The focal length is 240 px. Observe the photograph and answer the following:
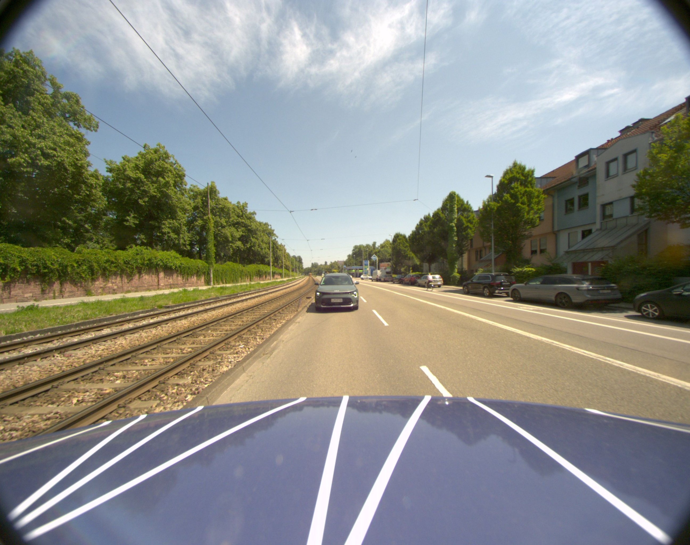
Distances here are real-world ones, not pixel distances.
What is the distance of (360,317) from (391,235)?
46.8 m

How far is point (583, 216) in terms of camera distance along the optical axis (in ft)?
60.1

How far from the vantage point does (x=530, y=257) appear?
79.2 feet

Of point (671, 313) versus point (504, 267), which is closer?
point (671, 313)

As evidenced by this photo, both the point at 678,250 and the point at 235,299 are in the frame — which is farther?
the point at 235,299

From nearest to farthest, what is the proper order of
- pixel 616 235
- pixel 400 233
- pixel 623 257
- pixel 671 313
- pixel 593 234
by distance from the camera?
pixel 671 313 < pixel 623 257 < pixel 616 235 < pixel 593 234 < pixel 400 233

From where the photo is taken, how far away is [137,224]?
88.3 ft

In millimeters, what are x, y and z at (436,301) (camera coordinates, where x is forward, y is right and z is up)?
(13932, 5214, -1518)

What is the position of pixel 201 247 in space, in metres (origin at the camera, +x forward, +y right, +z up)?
(35.61, -21.24, 4.07)

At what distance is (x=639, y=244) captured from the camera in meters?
16.3

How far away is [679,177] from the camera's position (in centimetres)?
977

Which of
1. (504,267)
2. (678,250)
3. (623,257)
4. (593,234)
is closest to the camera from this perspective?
(678,250)

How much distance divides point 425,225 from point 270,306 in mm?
31261

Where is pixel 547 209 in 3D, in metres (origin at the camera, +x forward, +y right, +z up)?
(21.71, 17.99, 5.93)

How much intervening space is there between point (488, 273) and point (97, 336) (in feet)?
85.4

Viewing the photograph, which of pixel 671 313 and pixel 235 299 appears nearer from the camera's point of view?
pixel 671 313

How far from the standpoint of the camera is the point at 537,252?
23.1 m

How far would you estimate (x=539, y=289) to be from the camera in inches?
492

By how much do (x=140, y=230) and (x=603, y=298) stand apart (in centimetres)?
3653

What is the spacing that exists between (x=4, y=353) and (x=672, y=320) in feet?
58.2

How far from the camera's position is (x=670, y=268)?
10.3 m

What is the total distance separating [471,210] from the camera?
30.9 metres

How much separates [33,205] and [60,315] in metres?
13.4
